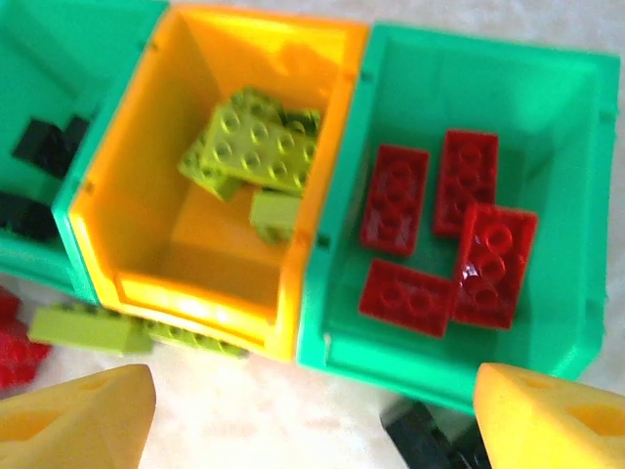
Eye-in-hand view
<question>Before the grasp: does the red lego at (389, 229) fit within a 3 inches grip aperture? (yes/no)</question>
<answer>yes</answer>
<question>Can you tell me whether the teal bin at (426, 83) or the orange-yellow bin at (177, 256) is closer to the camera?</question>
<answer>teal bin</answer>
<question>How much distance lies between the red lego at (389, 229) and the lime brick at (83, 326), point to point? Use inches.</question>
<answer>7.5</answer>
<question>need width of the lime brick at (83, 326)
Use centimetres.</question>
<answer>2.6</answer>
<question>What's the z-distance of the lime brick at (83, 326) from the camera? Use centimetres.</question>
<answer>22.5</answer>
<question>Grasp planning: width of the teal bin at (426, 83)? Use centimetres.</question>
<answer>11.9</answer>
